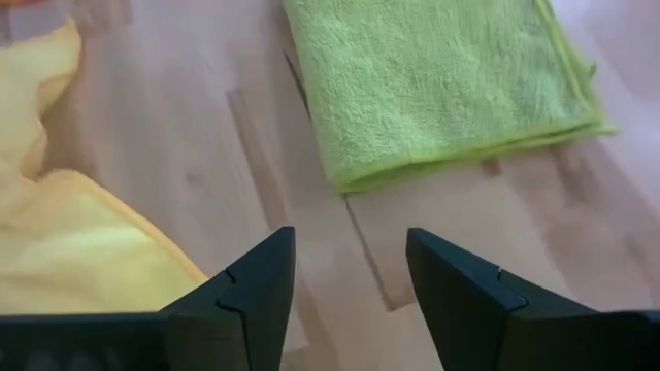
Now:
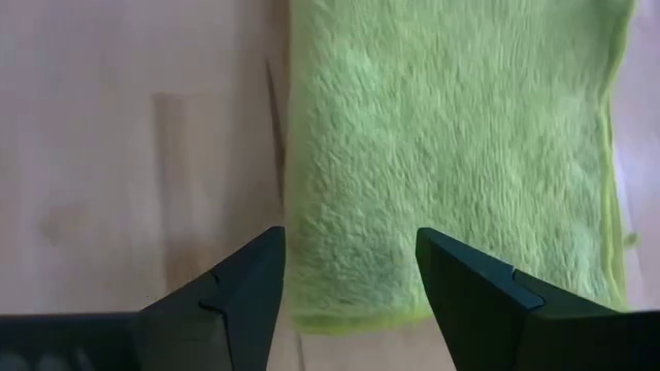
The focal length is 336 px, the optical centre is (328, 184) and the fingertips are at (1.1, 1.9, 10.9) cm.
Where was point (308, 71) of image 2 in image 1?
[304, 40]
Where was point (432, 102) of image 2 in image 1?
[391, 32]
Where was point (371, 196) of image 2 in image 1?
[361, 93]
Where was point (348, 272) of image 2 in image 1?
[355, 136]
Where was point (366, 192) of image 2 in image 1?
[356, 92]
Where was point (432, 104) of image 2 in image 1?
[391, 33]
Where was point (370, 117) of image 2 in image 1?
[349, 52]
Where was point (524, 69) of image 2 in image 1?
out of view
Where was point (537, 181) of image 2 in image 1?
[492, 54]
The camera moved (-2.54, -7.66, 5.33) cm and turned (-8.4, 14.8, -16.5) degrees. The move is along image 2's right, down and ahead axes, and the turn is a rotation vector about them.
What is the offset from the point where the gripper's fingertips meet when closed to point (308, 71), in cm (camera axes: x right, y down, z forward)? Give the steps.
Match in image 1: (304, 40)
Lens distortion: small
Without the rotation = (304, 40) rotated by (8.4, -14.8, 16.5) degrees = (265, -44)
Shift in y = -44 - 71 = -115 px
Pixels from centre = -44 - 184 = -228 px
Depth = (focal length · move down - pixels from centre · move ahead) / shift = (336 · (-7.66) - (-228) · 5.33) / (-115) = (-2573.76 - (-1215.24)) / (-115) = -1358.52 / (-115) = 11.8 cm
Right of the camera = (x - centre x) · depth / focal length = (308 - 328) · 11.8 / 336 = -0.7 cm
Down from the camera = (y - centre y) · depth / focal length = (71 - 184) · 11.8 / 336 = -4.0 cm
Offset = (right, down, depth) - fingertips = (-0.7, -4.0, 11.8) - (1.1, 1.9, 10.9) = (-1.8, -5.9, 0.9) cm
Between the fingers? no
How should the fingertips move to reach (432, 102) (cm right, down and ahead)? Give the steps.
Match in image 1: (391, 32)
Lens distortion: small
Without the rotation = (391, 32) rotated by (8.4, -14.8, 16.5) degrees = (355, -12)
Shift in y = -12 - 102 = -114 px
Pixels from centre = -12 - 184 = -196 px
Depth = (focal length · move down - pixels from centre · move ahead) / shift = (336 · (-7.66) - (-196) · 5.33) / (-114) = (-2573.76 - (-1044.68)) / (-114) = -1529.08 / (-114) = 13.4 cm
Right of the camera = (x - centre x) · depth / focal length = (432 - 328) · 13.4 / 336 = 4.1 cm
Down from the camera = (y - centre y) · depth / focal length = (102 - 184) · 13.4 / 336 = -3.3 cm
Offset = (right, down, depth) - fingertips = (4.1, -3.3, 13.4) - (1.1, 1.9, 10.9) = (3.0, -5.2, 2.5) cm
Between the fingers? no
